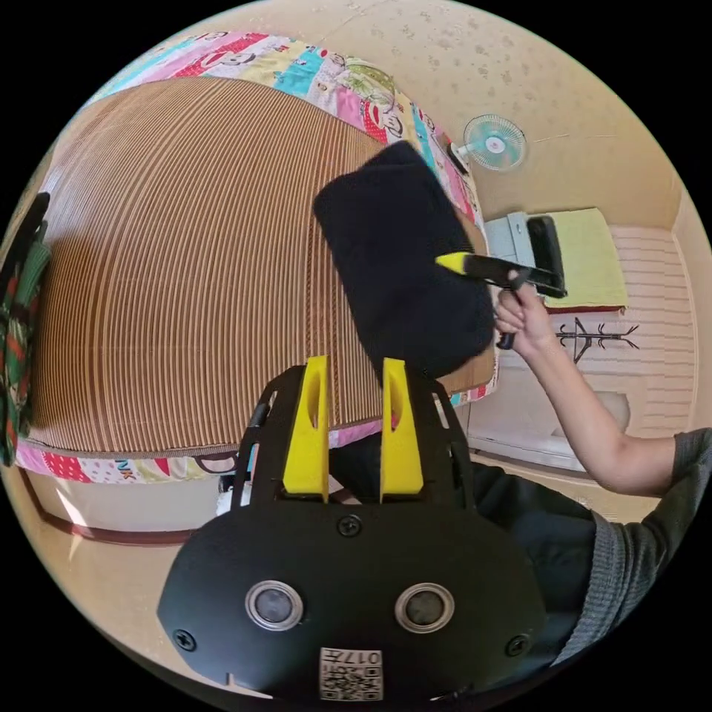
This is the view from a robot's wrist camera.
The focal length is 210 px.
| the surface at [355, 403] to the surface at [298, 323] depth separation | 8 cm |
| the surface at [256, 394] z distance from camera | 31 cm |
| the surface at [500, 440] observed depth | 231 cm |
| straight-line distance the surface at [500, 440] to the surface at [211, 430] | 310 cm |
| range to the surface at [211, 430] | 27 cm |
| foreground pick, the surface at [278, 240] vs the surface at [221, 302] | The surface at [221, 302] |
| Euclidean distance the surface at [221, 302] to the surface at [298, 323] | 14 cm |
